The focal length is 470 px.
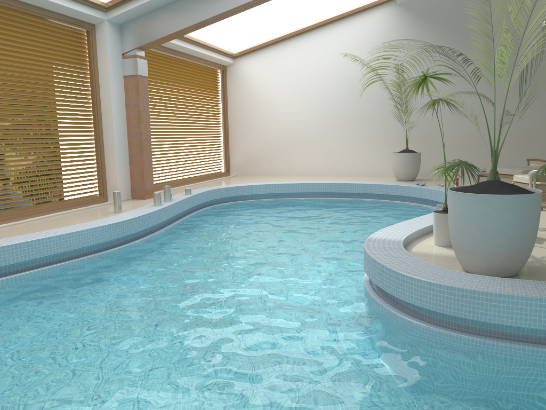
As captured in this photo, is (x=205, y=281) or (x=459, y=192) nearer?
(x=459, y=192)

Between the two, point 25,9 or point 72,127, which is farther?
point 72,127

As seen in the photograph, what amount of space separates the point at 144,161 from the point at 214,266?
4125mm

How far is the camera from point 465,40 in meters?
11.0

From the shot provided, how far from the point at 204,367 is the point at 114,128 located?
6.26 metres

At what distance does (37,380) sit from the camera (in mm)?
2701

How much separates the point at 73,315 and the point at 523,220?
11.3 feet

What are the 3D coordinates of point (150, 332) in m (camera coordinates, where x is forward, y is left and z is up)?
(3.33, 0.86, -0.90)

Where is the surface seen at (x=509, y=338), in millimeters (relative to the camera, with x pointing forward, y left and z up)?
(3098, -1549, -872)

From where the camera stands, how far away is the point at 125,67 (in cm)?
830

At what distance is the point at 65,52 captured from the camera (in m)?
7.63

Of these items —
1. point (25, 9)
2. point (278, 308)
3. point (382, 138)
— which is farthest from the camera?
point (382, 138)

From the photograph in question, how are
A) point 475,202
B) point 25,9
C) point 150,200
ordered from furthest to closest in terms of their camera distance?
point 150,200 → point 25,9 → point 475,202

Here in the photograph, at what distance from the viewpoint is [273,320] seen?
138 inches

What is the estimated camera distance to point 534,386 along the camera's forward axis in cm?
252

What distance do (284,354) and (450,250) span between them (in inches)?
87.5

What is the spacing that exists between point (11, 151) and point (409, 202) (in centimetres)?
693

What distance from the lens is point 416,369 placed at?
2732 mm

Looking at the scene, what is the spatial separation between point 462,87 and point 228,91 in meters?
6.01

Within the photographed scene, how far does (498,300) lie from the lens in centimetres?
300

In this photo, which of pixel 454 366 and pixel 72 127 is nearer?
pixel 454 366

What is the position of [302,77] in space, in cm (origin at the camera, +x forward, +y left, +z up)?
(1232, -77, 333)

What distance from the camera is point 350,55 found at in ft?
38.9
